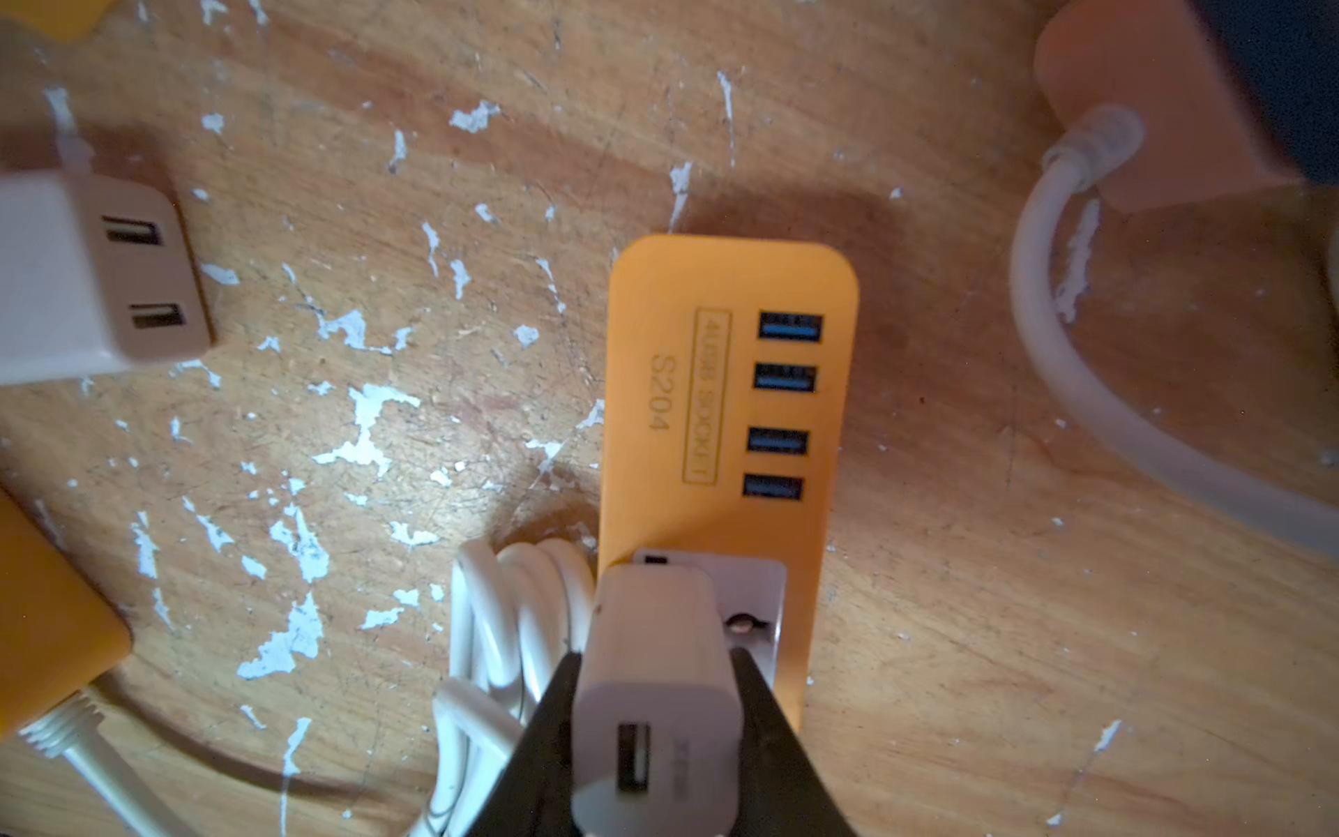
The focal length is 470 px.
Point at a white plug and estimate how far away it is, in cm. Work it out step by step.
Position in the image: (657, 710)
Edge pixels: (574, 700), (739, 700)
Apparent span = 739 - 574 = 165 px
True span ≈ 2.4 cm
Depth = focal length × true span / apparent span = 470 × 2.4 / 165 = 6.8 cm
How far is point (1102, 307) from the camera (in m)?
0.122
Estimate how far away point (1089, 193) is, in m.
0.116
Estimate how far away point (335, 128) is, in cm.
11.5
